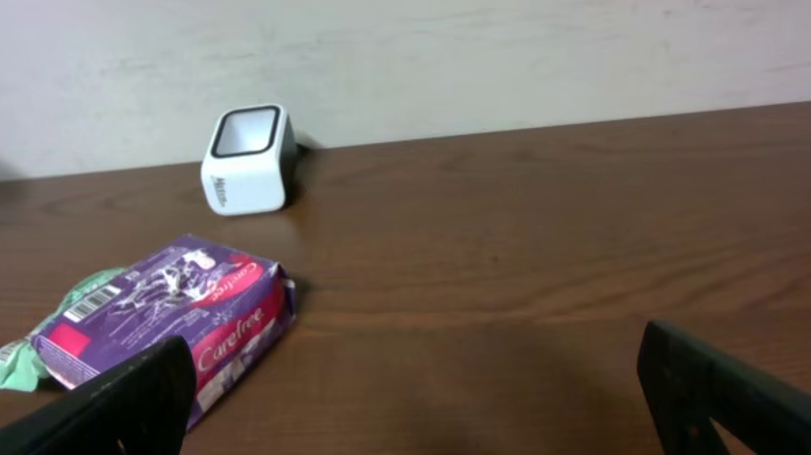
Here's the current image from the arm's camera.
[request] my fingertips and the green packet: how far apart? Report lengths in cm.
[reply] The green packet is located 35.5 centimeters from the end effector's fingertips.
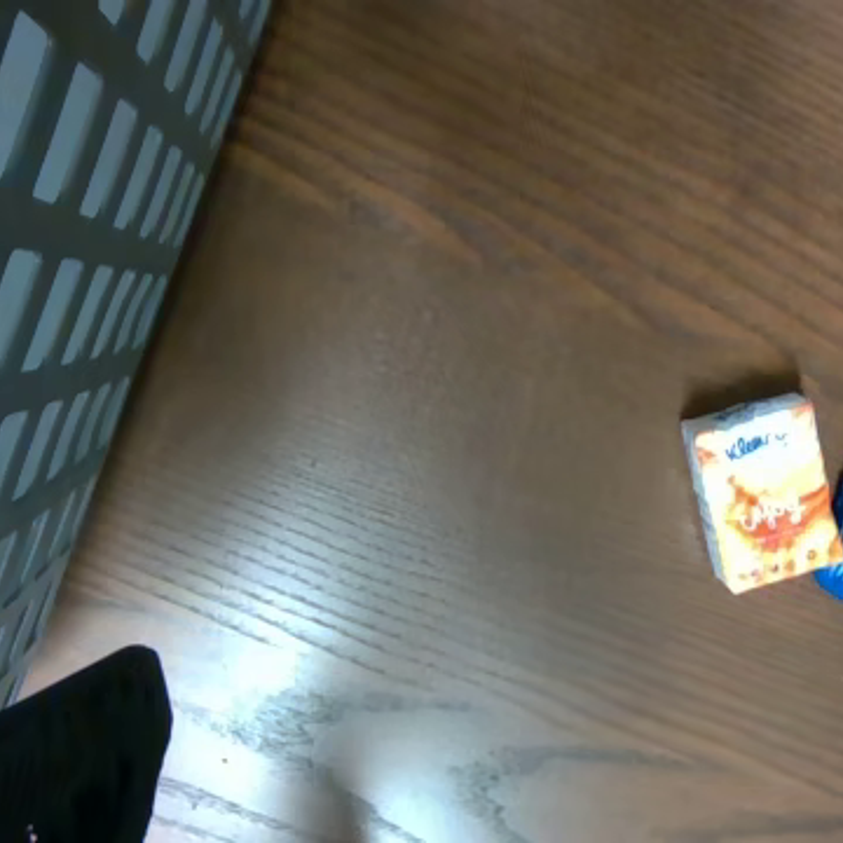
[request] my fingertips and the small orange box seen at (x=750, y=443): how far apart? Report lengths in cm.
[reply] The small orange box is located 23.7 centimeters from the end effector's fingertips.
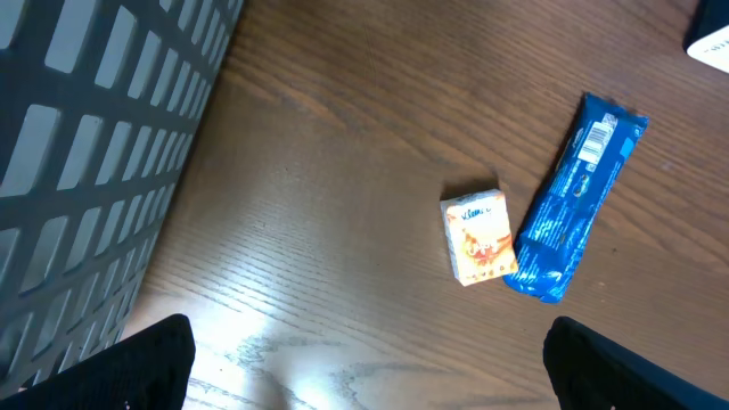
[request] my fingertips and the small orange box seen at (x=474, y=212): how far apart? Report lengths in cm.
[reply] The small orange box is located 23.7 centimeters from the end effector's fingertips.
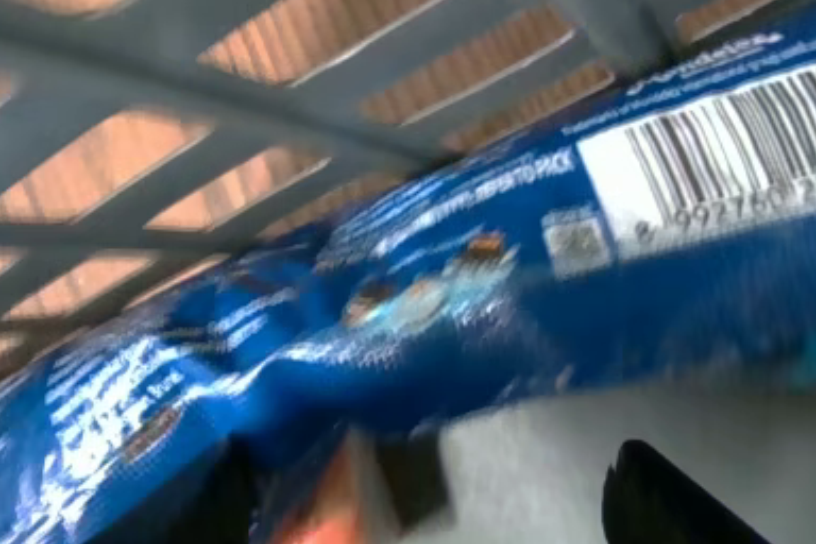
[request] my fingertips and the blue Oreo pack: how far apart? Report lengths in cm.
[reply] The blue Oreo pack is located 4.3 centimeters from the end effector's fingertips.
